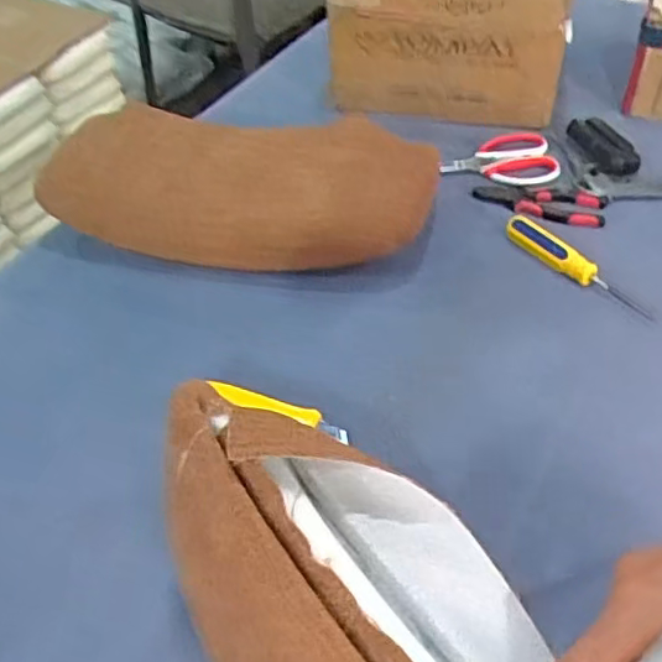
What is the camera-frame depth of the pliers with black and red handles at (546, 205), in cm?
86.1
